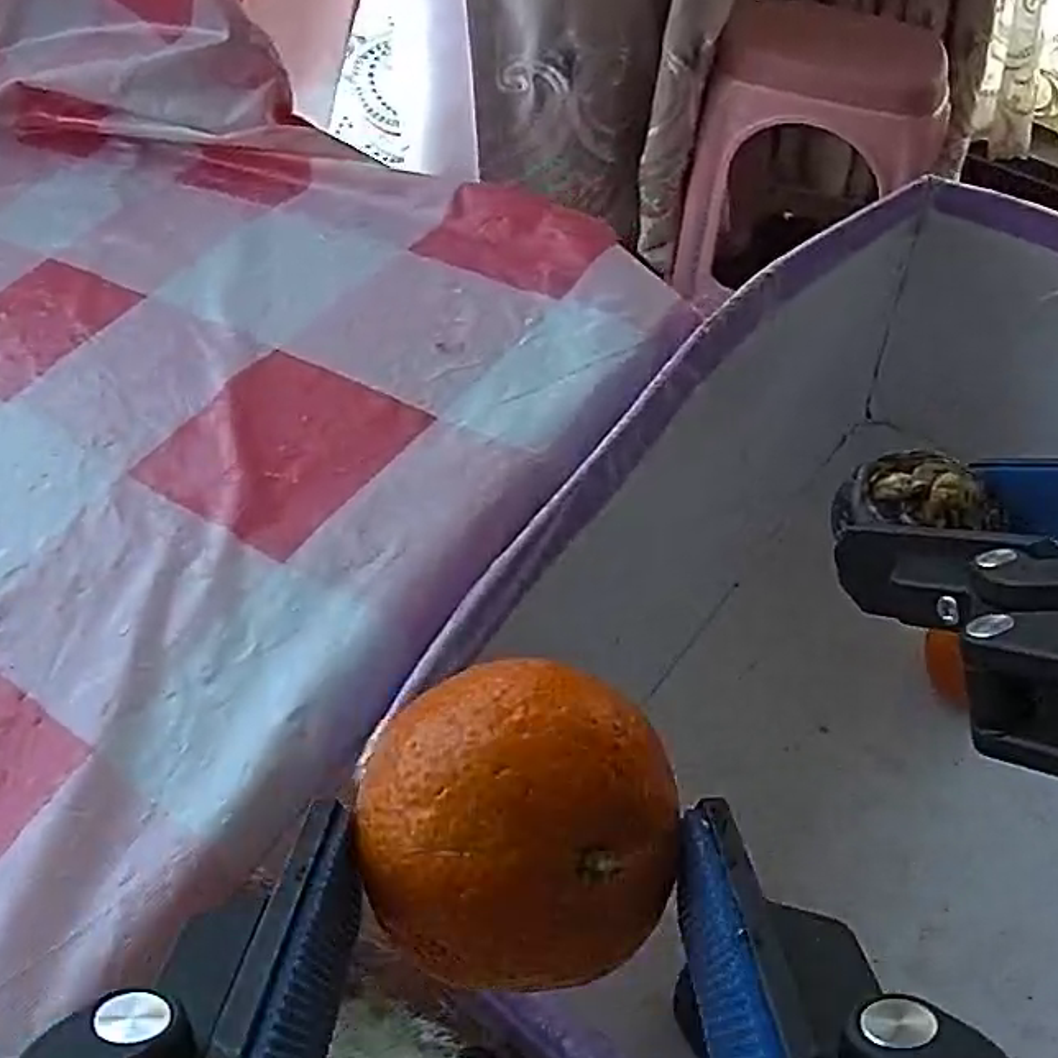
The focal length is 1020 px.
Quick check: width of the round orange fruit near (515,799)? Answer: 3.8 centimeters
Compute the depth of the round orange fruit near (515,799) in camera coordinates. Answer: 11.0 centimeters
